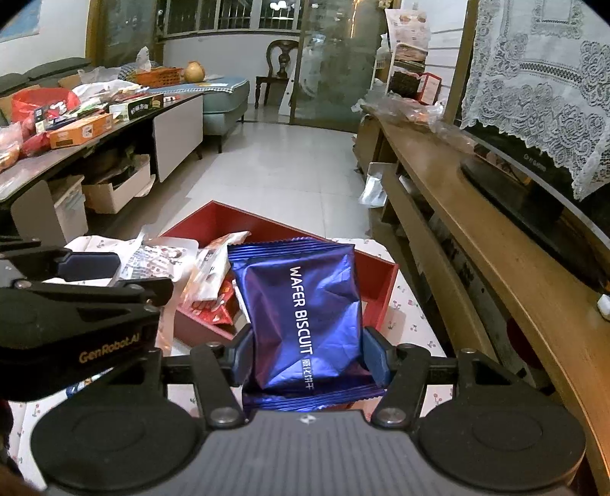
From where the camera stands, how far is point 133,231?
2.883 ft

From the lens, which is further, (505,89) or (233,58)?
(233,58)

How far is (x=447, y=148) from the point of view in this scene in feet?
2.514

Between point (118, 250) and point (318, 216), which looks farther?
point (318, 216)

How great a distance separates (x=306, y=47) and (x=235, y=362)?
2720 millimetres

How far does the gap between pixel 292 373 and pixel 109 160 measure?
0.977m

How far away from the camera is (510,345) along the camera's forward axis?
11.24 inches

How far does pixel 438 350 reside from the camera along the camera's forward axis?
0.336 meters

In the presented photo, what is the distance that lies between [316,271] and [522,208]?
1.724 feet

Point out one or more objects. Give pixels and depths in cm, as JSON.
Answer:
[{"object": "blue wafer pack", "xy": [301, 317], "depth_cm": 14.4}]

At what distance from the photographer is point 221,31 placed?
8.305 ft

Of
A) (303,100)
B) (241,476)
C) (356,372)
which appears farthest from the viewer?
(303,100)

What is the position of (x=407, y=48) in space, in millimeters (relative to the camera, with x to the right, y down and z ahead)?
(545, -1185, 1142)

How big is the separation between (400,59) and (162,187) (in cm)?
139.8

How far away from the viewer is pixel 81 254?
137 millimetres

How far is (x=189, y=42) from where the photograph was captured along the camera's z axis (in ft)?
8.385

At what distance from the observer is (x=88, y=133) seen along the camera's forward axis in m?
0.483

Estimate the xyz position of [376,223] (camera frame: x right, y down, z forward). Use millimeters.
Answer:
(215, -132, 857)
